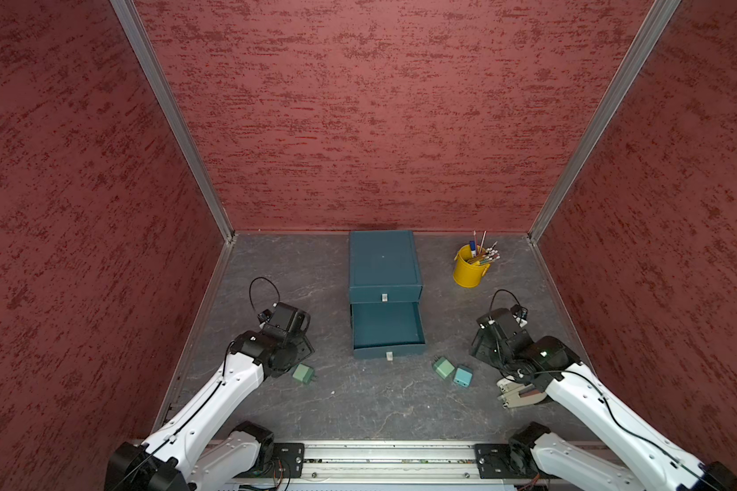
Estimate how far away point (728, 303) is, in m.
0.60
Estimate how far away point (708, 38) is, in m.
0.64
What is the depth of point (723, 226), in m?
0.61
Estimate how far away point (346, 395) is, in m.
0.85
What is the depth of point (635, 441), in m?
0.43
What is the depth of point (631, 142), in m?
0.82
